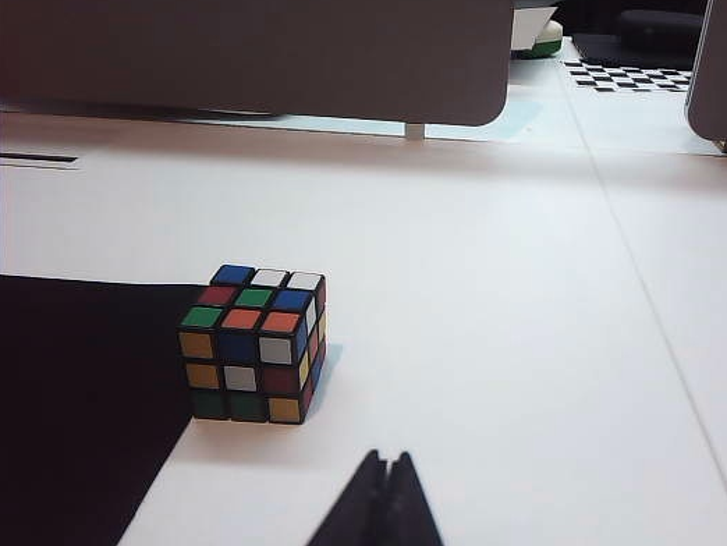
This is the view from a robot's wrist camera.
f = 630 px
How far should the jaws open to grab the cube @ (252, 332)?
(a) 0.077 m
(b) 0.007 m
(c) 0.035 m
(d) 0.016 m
(a) 0.077 m
